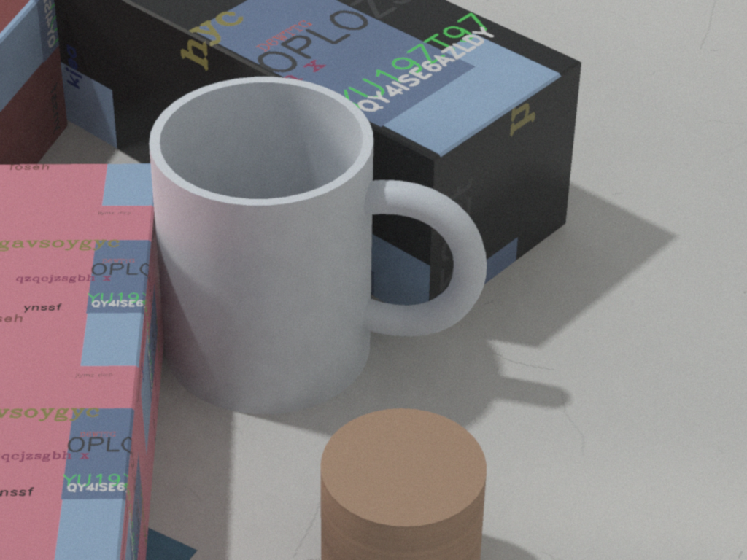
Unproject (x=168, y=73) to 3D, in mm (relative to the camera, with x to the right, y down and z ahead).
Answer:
(-70, -71, 647)

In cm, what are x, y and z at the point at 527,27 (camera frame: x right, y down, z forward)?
(6.3, -10.3, 76.3)

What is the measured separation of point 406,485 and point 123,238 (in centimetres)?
12.3

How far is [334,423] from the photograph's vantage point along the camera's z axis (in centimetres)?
58.2

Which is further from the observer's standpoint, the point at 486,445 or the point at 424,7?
the point at 424,7

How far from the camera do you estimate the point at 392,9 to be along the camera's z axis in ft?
2.10

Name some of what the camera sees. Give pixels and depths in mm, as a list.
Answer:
- box [388, 59]: 617 mm

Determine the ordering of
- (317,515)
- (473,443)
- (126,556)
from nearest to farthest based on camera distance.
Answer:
(126,556) → (473,443) → (317,515)

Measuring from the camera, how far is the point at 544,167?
0.63 meters

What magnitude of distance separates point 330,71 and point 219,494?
145 mm

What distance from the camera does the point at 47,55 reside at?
0.67 metres

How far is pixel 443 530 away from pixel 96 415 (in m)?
0.10

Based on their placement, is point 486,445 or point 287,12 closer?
point 486,445

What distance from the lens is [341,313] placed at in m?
0.57

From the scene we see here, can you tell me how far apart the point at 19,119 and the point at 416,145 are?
16.2 cm

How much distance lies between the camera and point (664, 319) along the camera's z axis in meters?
0.62

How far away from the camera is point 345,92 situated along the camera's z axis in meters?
0.60

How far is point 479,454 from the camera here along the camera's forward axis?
51.2 cm
